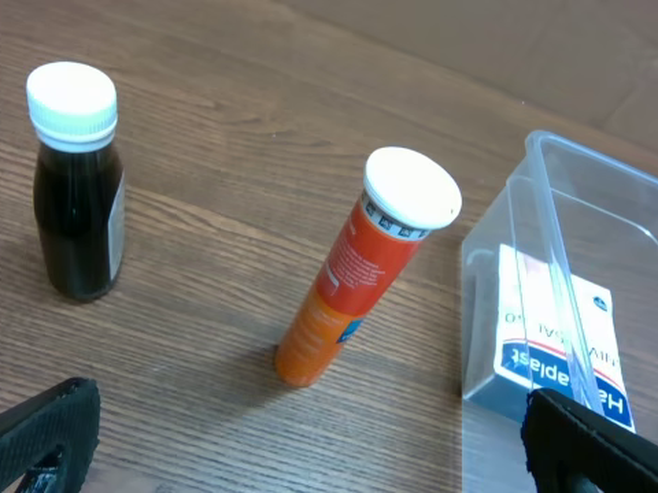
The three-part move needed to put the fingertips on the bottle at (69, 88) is 8.6 cm to the left, 5.4 cm up and 9.7 cm forward.
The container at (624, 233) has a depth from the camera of 32.1 cm.
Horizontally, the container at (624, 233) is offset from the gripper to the right.
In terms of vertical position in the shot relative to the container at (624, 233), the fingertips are further down.
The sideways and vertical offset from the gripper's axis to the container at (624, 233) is 22.9 cm to the right and 6.0 cm down.
